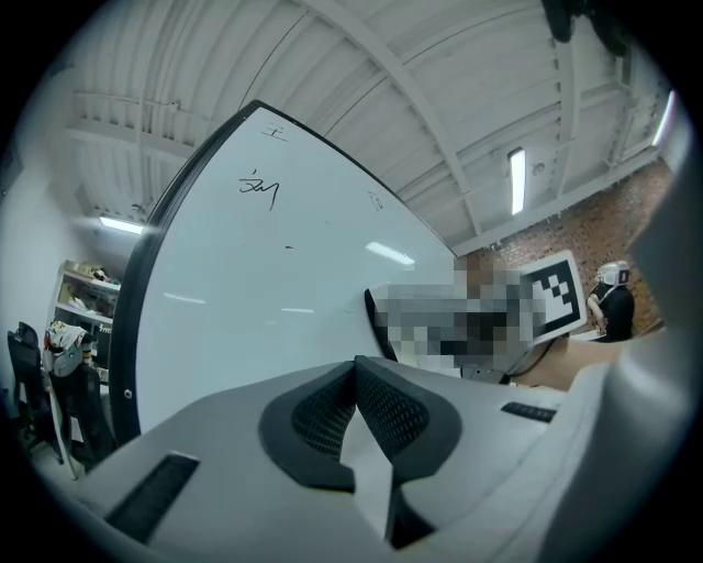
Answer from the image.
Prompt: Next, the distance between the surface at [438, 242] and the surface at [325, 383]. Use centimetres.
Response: 79.4

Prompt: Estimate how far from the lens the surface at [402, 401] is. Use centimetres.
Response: 6.4

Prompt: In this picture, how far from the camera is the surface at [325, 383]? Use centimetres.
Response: 7.6

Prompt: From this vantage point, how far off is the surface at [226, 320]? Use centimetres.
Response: 10.1

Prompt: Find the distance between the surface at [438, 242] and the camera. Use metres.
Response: 0.712

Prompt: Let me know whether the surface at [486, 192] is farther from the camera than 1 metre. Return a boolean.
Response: True

